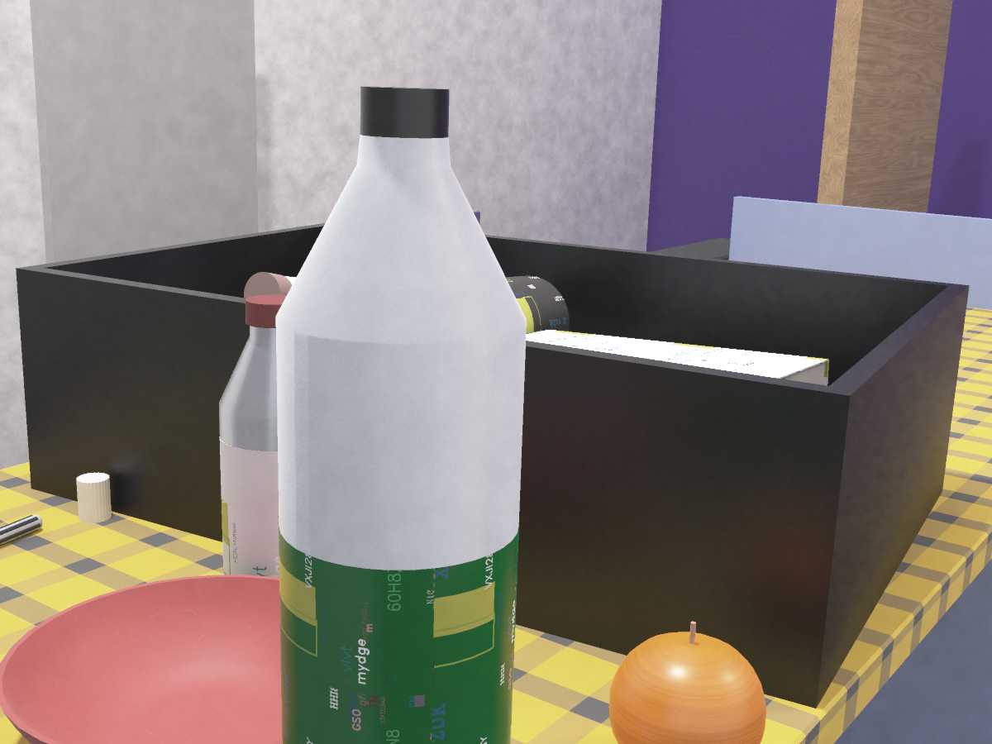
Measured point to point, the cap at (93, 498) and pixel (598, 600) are 38 centimetres apart.
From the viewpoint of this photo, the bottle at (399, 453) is 38 centimetres away.
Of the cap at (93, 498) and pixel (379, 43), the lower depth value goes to the cap at (93, 498).
